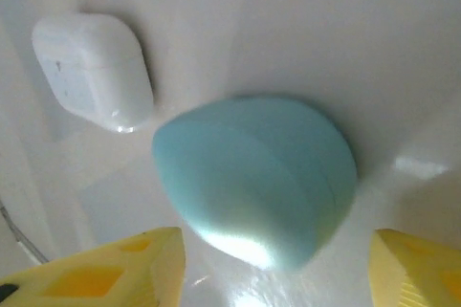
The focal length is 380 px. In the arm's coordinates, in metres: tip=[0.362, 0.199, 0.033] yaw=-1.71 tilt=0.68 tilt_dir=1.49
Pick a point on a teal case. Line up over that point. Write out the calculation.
Teal case: pixel (254, 179)
Spot straight below the gripper: (277, 246)
Error right in the image ≈ -0.001 m
Error up in the image ≈ 0.025 m
Image right, in the arm's axes = (cos(yaw), sin(yaw)) = (cos(-1.71), sin(-1.71)) = (-0.139, -0.990)
Image up, in the arm's axes = (-sin(yaw), cos(yaw)) = (0.990, -0.139)
Move = error right × image right + error up × image up = -0.001 × (-0.139, -0.990) + 0.025 × (0.990, -0.139) = (0.025, -0.002) m
New position = tip + move = (0.362, 0.199) + (0.025, -0.002) = (0.387, 0.197) m
Length of the move = √(0.025² + (-0.002)²) = 0.025 m
Lined up already (within 0.02 m)? 0.025 ≥ 0.02, so no
